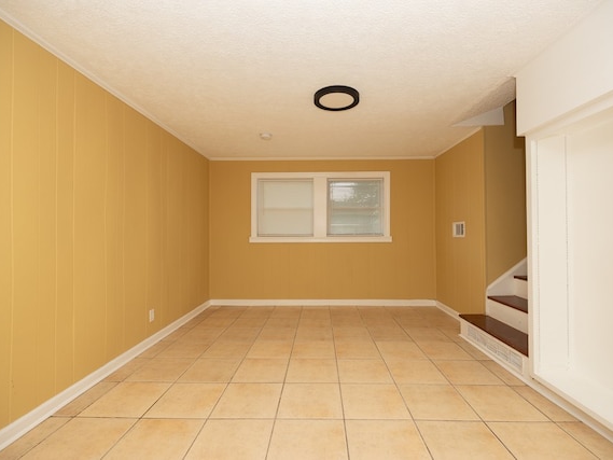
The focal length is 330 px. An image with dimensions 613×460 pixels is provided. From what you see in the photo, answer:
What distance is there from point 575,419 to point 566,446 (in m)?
0.36

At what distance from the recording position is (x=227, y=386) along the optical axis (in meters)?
2.60

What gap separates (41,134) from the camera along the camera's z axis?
2161mm

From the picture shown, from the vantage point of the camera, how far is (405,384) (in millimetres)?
2590

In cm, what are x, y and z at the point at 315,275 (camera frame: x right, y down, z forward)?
(15, 75, 550)

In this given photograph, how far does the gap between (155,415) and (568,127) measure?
11.0 ft

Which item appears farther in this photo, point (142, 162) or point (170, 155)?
point (170, 155)

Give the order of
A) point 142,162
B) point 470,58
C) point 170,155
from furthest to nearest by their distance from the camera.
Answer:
point 170,155
point 142,162
point 470,58

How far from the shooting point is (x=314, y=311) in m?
5.04

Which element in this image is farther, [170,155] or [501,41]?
[170,155]

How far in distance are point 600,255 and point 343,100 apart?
2283mm

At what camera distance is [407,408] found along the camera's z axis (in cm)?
222

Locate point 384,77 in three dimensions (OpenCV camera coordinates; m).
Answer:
(0.63, -1.23, 2.65)

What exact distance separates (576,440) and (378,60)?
8.90 ft

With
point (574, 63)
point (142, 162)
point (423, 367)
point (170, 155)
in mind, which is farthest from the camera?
point (170, 155)

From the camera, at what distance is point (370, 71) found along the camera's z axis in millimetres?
2561

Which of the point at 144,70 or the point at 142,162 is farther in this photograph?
the point at 142,162

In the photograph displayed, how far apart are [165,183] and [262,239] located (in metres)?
1.99

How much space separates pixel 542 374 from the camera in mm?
2367

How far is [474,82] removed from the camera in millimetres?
2769

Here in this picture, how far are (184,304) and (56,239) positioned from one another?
7.96 ft

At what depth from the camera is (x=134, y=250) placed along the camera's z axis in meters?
3.25

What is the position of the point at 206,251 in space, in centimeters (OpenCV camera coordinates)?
(-163, 35, 543)
